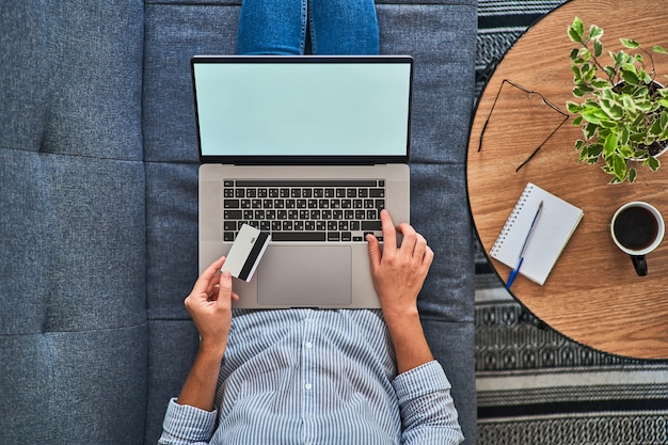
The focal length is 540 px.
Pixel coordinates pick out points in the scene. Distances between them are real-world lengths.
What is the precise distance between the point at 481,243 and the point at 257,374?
54cm

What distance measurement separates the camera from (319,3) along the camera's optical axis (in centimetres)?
125

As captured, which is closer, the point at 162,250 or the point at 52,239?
the point at 52,239

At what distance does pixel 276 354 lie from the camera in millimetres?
1096

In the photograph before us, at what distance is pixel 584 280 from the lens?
1.12 m

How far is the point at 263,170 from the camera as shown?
3.83 ft

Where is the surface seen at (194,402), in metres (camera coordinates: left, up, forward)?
(0.29, -0.37, 1.11)

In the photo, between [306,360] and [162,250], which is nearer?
[306,360]

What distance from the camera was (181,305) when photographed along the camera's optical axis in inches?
50.4

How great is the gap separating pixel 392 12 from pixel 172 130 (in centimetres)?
60

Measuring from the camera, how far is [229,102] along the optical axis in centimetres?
112

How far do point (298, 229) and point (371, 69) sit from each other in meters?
0.37

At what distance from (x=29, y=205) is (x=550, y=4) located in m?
1.50

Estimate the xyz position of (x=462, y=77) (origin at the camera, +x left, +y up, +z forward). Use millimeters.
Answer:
(-307, 347, 1293)

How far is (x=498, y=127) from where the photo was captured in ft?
3.71

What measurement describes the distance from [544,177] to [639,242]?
0.23 metres

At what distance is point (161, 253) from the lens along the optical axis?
129 cm

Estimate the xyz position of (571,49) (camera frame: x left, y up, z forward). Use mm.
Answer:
(-489, 356, 1113)

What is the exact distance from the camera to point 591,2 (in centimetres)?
112

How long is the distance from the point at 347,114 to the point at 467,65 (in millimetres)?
364
